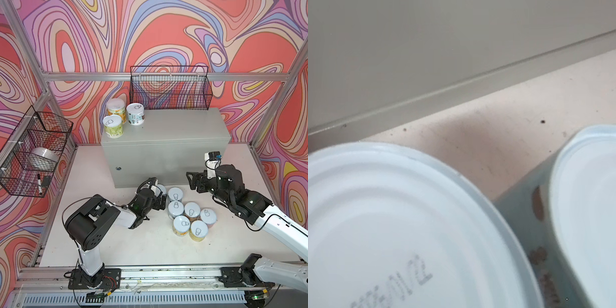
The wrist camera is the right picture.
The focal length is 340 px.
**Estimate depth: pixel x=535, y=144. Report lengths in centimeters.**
~20.7 cm

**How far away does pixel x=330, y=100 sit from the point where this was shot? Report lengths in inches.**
~4.7 in

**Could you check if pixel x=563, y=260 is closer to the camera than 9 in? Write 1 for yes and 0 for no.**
1

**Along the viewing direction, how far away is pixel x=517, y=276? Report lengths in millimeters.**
~94 mm

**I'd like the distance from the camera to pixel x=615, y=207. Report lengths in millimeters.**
~120 mm

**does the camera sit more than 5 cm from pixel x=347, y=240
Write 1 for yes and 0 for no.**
1

